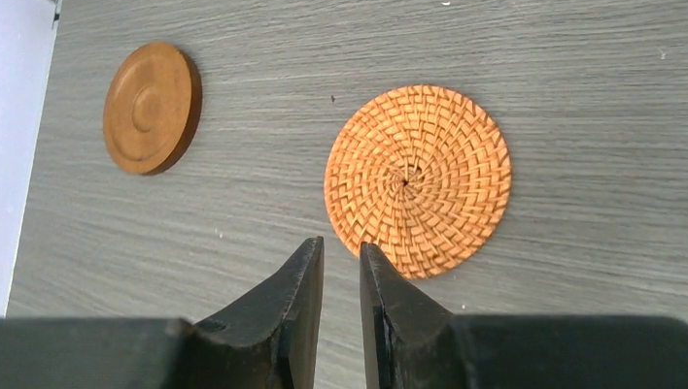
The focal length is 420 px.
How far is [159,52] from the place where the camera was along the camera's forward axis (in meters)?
0.339

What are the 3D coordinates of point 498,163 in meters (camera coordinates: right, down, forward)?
(0.077, -0.016, 0.211)

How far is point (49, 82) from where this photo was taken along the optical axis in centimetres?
44.2

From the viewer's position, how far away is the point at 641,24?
19.3 cm

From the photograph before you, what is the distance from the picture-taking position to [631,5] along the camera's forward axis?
197mm

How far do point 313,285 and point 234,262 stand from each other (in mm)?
183

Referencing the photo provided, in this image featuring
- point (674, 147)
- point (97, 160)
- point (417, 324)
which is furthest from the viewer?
point (97, 160)

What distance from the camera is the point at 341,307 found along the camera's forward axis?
24.8cm

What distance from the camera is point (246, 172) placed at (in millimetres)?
296

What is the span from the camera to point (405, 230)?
0.228 meters

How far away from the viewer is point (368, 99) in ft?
0.842

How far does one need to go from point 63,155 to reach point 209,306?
0.796 feet

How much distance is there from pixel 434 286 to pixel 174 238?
0.205 m

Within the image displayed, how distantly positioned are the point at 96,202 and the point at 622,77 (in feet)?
1.313

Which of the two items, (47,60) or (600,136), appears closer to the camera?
(600,136)

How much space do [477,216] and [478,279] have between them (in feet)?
0.107

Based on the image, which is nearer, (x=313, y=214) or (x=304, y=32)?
(x=313, y=214)

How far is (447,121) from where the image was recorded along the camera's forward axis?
0.226 meters

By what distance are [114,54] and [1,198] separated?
24.5 centimetres

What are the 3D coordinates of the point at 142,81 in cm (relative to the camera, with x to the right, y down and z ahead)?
(-16.8, -9.4, 35.0)

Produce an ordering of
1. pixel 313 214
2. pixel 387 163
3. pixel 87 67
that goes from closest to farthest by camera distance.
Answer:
pixel 387 163 < pixel 313 214 < pixel 87 67

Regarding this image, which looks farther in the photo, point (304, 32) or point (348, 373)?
point (304, 32)

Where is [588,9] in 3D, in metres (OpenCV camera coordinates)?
(0.119, -0.091, 0.205)
